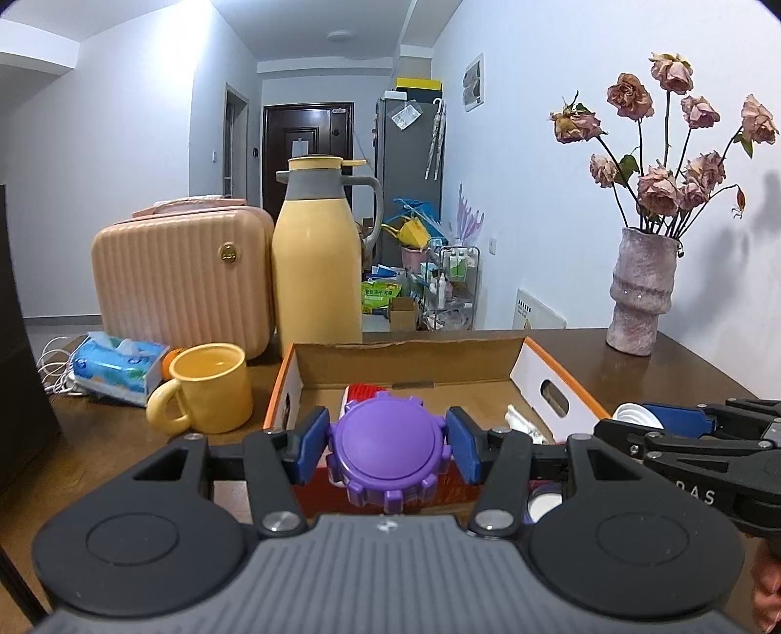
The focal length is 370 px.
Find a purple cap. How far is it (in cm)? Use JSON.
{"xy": [389, 447], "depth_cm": 12.7}
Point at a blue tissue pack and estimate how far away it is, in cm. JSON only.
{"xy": [112, 366], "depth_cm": 38.5}
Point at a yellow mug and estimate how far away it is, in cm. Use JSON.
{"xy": [210, 386], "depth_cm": 36.1}
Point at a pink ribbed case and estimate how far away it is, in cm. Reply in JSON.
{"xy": [169, 285], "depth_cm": 47.2}
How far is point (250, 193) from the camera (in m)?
3.855
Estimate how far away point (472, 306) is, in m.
2.238
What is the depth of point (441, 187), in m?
2.936
